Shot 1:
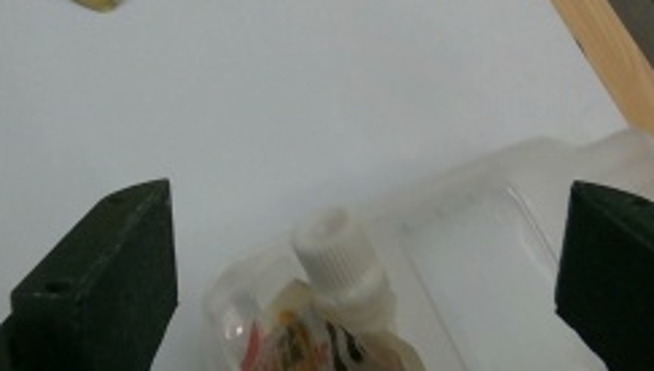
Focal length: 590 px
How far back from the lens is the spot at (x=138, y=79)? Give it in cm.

31.3 cm

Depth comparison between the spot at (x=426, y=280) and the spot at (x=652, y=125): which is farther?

the spot at (x=652, y=125)

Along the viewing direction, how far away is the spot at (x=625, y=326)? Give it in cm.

8.5 cm

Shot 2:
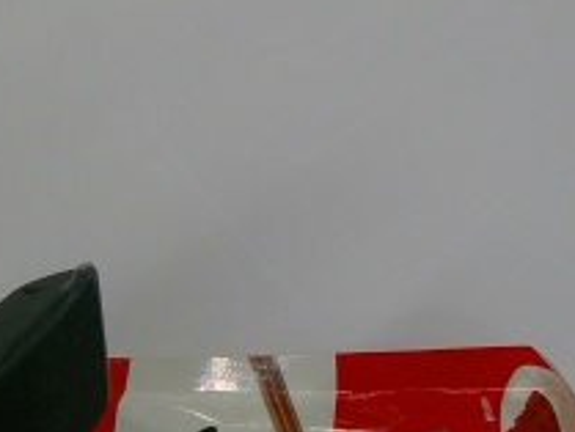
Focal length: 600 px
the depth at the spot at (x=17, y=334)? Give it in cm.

7.4 cm

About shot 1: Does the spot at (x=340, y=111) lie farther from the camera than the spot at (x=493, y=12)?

no

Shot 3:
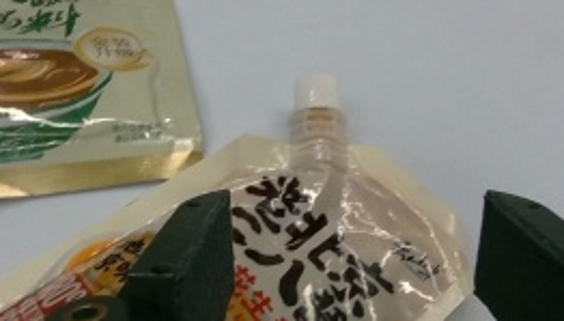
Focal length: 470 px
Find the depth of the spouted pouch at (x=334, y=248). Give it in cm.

14.4 cm

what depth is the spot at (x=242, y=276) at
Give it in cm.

13.7 cm

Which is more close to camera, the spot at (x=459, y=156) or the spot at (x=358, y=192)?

the spot at (x=358, y=192)

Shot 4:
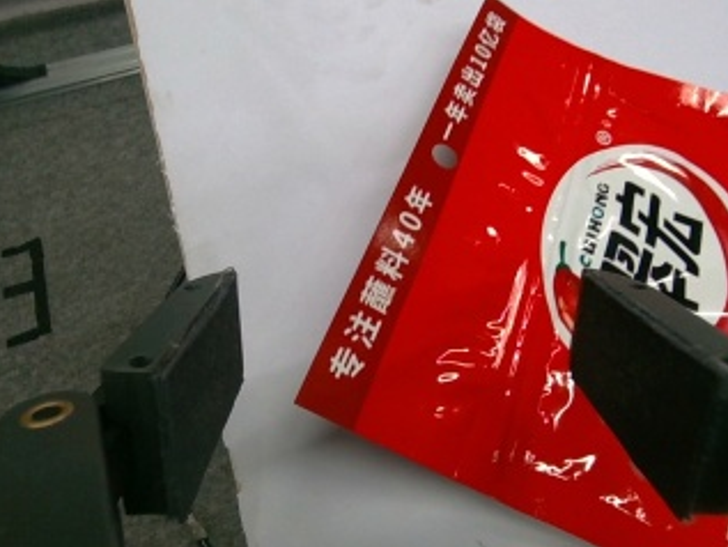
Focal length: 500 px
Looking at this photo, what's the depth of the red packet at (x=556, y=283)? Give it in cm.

14.2 cm

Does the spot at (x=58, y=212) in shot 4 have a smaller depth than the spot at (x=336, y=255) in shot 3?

no

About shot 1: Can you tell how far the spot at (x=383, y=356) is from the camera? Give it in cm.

14.5 cm

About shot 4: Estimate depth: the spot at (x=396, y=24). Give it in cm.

20.4 cm

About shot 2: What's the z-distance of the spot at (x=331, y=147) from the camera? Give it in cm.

22.7 cm

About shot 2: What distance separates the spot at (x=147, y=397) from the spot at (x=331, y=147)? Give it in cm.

11.5 cm

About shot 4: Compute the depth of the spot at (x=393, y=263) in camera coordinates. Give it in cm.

13.9 cm

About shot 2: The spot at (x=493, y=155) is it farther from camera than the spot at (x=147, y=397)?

yes

